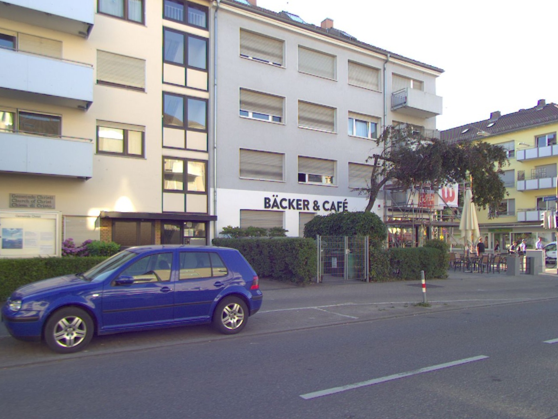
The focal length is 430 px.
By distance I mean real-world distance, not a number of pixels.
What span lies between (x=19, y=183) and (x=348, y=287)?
1241cm

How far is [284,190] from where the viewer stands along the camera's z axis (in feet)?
71.6

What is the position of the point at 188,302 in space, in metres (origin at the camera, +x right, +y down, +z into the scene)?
(-1.46, 1.44, 6.74)

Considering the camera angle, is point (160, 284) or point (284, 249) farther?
point (284, 249)

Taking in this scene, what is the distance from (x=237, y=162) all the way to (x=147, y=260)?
13.1 m

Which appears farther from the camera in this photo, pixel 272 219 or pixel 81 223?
pixel 272 219

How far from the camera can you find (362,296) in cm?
1115

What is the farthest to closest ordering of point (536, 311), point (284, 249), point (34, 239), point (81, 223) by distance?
point (81, 223)
point (284, 249)
point (34, 239)
point (536, 311)

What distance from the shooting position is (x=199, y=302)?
22.4ft

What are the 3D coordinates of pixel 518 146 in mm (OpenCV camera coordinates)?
(22361, -5595, 41126)

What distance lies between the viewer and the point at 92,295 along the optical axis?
5964mm

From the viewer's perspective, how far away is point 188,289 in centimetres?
671

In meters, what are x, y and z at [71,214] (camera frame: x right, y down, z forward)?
(-8.16, 0.18, 16.47)

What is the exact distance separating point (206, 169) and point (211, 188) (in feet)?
3.02

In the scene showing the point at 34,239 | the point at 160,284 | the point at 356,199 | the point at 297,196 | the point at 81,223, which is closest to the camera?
the point at 160,284

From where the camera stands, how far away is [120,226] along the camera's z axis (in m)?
17.4

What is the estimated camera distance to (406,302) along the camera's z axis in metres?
10.5

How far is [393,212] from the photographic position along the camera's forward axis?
85.7 feet

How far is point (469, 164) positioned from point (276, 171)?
9.39m

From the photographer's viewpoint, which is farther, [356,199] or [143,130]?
[356,199]

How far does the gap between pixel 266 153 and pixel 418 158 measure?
24.8 ft

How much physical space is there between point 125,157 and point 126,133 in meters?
1.17

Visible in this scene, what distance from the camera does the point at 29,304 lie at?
18.2 feet
